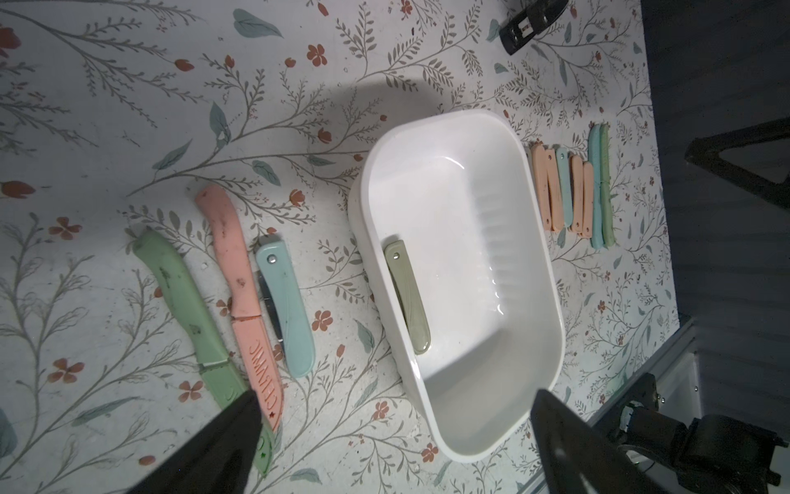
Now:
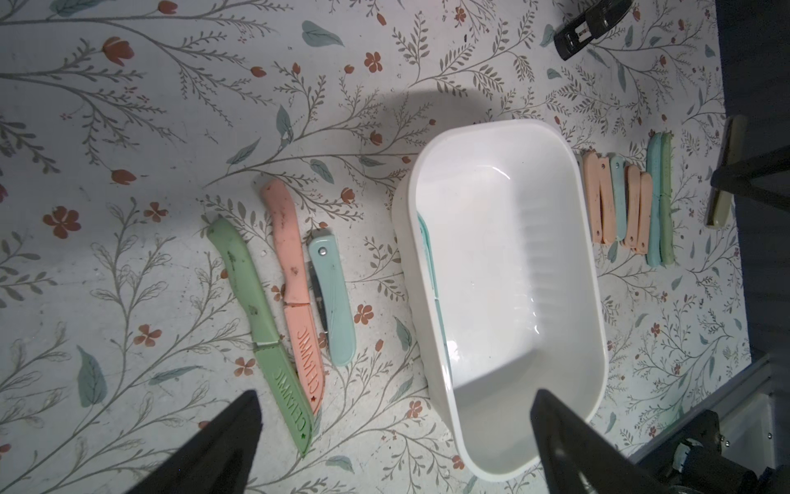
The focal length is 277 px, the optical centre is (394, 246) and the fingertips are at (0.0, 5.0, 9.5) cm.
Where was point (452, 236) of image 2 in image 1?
[412, 229]
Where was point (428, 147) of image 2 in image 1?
[380, 143]
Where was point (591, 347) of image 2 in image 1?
[549, 322]
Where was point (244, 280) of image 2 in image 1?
[182, 298]
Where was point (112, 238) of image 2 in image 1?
[8, 263]
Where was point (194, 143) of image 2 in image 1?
[109, 146]
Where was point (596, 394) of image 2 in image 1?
[555, 369]
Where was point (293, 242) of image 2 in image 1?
[238, 252]
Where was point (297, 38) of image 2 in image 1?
[228, 28]
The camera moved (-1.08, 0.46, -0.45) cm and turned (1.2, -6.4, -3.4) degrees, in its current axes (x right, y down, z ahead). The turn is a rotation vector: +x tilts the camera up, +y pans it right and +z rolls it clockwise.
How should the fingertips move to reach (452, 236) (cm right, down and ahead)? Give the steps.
Match in image 1: (412, 229)
Lens distortion: small
Without the rotation = (412, 229) rotated by (-1.2, 6.4, 3.4) degrees = (444, 237)
Shift in x = 444 - 452 = -8 px, too small to triangulate
Depth by eye: about 25.8 cm
Right of the camera = (x - centre x) * depth / focal length = (452 - 394) * 25.8 / 277 = 5.4 cm
Down from the camera = (y - centre y) * depth / focal length = (236 - 246) * 25.8 / 277 = -0.9 cm
Offset = (right, down, depth) - fingertips = (5.4, -0.9, 25.8) - (0.0, 5.0, 9.5) = (5.4, -5.9, 16.3) cm
Would the fingertips close on that exact spot? no
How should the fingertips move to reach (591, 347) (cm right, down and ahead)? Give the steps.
Match in image 1: (549, 322)
Lens distortion: small
Without the rotation = (549, 322) rotated by (-1.2, 6.4, 3.4) degrees = (588, 345)
Shift in x = 588 - 591 = -3 px, too small to triangulate
Depth by eye: about 25.6 cm
Right of the camera: about 18.2 cm
Down from the camera: about 8.8 cm
Offset = (right, down, depth) - fingertips = (18.2, 8.8, 25.6) - (0.0, 5.0, 9.5) = (18.2, 3.8, 16.1) cm
Would the fingertips close on that exact spot? no
